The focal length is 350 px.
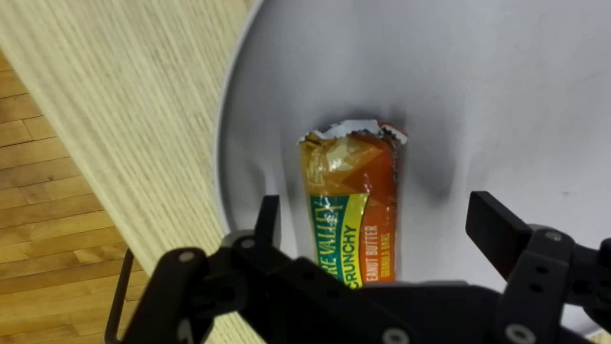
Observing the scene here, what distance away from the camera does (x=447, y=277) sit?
197 millimetres

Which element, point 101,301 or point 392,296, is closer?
point 392,296

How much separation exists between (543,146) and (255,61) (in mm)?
138

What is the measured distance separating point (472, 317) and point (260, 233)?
2.83 inches

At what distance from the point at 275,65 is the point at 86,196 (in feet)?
3.603

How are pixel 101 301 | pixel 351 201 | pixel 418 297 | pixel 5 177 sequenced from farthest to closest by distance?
pixel 101 301 > pixel 5 177 > pixel 351 201 > pixel 418 297

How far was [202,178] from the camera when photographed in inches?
6.57

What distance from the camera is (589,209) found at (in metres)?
0.182

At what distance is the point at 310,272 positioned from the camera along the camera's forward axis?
9.5cm

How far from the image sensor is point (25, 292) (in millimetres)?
1182

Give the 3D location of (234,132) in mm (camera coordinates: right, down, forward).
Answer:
(-31, -17, 149)

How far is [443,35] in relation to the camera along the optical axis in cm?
14.2

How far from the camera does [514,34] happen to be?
5.62 inches

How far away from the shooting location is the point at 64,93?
0.149 m

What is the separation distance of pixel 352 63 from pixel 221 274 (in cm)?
9.6

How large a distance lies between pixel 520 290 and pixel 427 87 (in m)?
0.092

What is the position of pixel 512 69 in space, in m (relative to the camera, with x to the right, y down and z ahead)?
(0.087, -0.043, 0.149)

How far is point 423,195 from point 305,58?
88 millimetres

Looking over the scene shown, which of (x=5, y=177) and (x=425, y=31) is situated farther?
(x=5, y=177)

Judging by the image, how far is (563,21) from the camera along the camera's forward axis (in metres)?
0.141

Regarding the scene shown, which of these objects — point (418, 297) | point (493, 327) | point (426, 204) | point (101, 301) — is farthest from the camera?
point (101, 301)

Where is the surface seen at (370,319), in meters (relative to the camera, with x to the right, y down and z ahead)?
(0.014, 0.032, 0.075)

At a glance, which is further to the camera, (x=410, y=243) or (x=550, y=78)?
(x=410, y=243)
